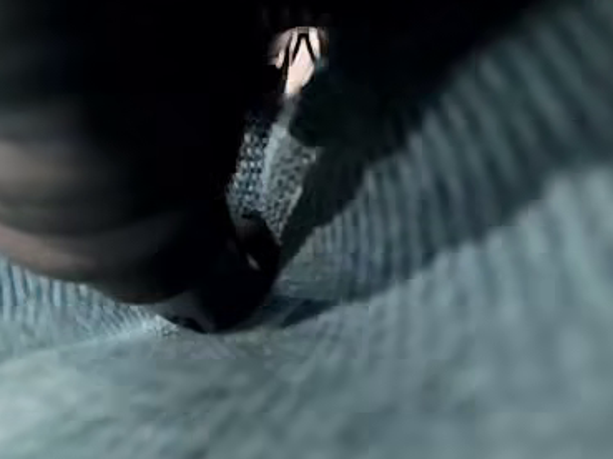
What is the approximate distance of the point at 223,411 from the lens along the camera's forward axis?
66 mm

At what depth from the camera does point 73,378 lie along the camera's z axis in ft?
0.267

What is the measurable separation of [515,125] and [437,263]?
0.020m

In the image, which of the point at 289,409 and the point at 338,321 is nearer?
the point at 289,409

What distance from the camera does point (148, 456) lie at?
0.058m

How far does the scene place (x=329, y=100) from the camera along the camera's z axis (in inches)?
3.76

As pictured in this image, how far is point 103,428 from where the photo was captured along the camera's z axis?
0.064m

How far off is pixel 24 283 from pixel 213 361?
4.0cm

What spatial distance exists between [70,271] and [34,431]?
0.022 m

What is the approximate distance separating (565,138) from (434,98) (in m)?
0.019

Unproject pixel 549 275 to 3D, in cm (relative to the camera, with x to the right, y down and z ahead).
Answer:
(2.8, 0.6, 6.5)

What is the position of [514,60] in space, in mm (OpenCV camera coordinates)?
(25, -20, 73)

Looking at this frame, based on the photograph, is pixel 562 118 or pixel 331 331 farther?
pixel 331 331

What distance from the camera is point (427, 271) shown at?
7.9 centimetres

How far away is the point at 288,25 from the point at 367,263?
0.038 m

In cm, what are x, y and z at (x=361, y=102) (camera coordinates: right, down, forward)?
(0.8, -2.0, 9.1)

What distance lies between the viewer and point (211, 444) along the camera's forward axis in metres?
0.059

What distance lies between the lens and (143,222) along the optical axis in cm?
6.7

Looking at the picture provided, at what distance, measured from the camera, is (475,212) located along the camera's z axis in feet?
0.238

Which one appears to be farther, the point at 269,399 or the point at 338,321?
the point at 338,321

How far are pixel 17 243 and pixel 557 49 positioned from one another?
0.069m
